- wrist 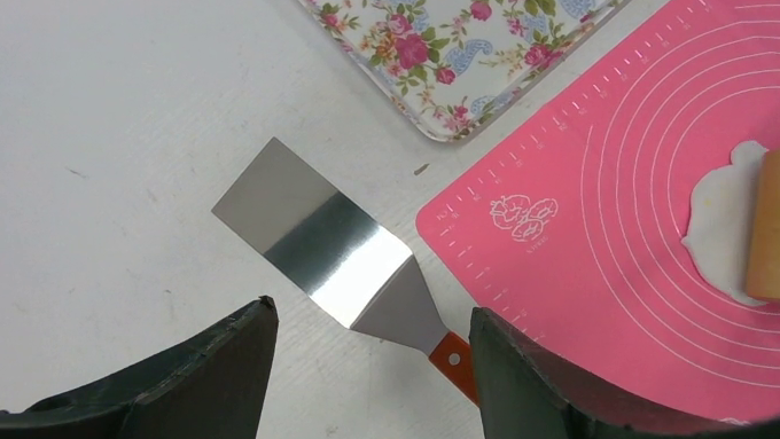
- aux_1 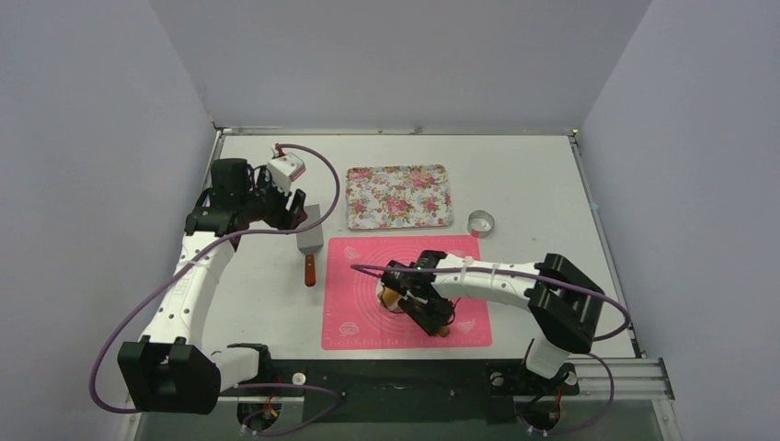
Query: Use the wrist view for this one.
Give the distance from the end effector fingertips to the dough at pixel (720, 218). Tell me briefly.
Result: About 30.0 cm.
